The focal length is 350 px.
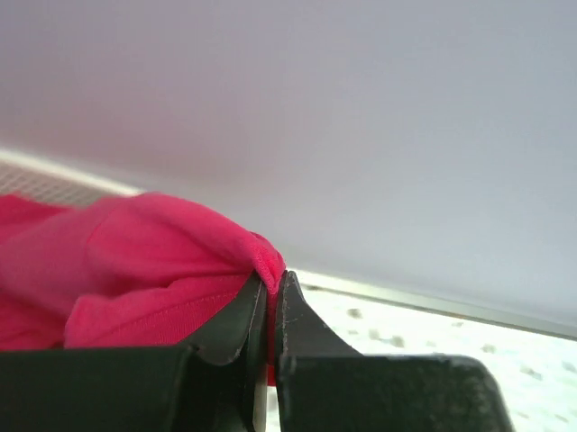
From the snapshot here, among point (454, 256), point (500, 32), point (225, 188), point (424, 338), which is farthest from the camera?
point (424, 338)

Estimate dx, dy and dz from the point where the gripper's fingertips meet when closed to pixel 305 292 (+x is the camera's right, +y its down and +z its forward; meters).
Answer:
(0.024, 0.082, 0.363)

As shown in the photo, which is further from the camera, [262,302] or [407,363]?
[262,302]

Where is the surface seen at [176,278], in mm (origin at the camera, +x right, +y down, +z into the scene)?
(-54, 27, 161)

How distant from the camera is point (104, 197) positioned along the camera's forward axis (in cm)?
39.0

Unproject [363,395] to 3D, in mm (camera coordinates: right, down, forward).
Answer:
(6, 16, 31)

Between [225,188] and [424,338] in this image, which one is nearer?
[225,188]

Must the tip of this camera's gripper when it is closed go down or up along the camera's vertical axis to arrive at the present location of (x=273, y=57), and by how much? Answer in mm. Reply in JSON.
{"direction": "up", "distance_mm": 146}

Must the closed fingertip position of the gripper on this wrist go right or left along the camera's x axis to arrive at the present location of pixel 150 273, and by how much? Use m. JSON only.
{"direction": "left", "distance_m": 0.060}

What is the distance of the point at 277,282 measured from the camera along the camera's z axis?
125 millimetres

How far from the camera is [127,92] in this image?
11.68 inches

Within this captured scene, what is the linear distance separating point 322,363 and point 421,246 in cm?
47.3

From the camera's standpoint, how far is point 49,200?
0.391 m

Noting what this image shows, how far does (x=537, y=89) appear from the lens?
10.66 inches

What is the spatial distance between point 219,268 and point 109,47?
216mm

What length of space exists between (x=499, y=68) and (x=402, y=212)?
0.624ft

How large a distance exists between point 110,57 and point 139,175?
0.143 metres

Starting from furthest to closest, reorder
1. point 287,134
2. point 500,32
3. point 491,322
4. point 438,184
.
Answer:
point 491,322 > point 438,184 > point 287,134 > point 500,32

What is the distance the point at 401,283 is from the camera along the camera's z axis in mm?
566

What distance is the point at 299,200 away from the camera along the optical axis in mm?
407

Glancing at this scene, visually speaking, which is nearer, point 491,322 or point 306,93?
point 306,93

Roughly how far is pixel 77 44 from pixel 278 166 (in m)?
0.194

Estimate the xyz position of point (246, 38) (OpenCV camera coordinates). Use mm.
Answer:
(-34, -130, 252)

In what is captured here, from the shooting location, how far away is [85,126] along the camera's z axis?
331mm

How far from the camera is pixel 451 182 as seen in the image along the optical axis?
36.6cm

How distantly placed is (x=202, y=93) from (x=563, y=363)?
0.737 m

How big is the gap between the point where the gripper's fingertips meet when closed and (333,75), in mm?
188
